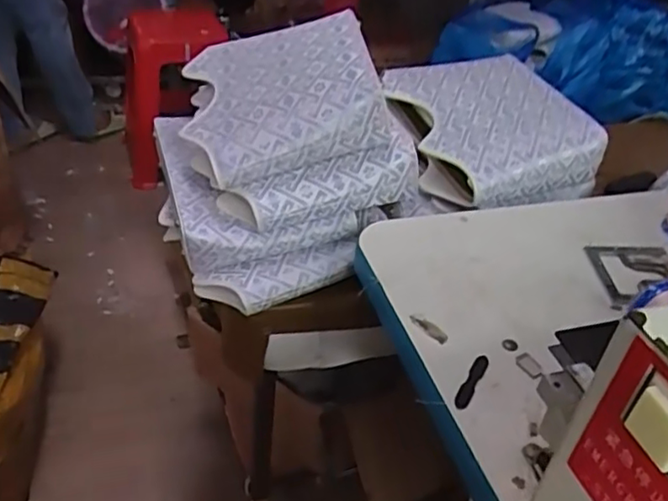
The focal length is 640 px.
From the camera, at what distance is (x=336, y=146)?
813 mm

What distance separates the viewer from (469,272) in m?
0.74

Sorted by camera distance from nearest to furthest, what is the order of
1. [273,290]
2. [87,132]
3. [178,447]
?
[273,290], [178,447], [87,132]

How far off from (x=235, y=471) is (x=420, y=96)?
2.560ft

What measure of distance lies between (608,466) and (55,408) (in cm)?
143.4

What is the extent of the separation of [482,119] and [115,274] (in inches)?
44.14

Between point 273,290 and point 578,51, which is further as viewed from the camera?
point 578,51

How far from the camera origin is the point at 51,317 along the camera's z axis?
5.194ft

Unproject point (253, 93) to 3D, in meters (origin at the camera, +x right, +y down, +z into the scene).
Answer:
(-0.108, -0.211, 0.868)

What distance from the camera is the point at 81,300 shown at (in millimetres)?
1621

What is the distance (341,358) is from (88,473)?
0.74m

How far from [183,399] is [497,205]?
879 mm

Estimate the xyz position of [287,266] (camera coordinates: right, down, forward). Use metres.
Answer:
(-0.060, 0.021, 0.832)

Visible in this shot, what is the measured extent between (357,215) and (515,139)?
0.26 m

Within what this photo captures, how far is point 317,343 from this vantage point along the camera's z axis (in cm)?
86.8

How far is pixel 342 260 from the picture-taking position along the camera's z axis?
2.815 feet

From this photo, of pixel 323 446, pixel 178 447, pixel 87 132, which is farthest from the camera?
pixel 87 132

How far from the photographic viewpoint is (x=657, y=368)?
0.15 metres

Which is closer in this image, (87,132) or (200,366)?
(200,366)

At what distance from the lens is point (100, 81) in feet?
7.94

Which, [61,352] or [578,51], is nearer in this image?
[61,352]

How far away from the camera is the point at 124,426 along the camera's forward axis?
1.42 meters

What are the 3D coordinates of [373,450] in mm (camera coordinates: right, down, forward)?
(67, 332, 1066)
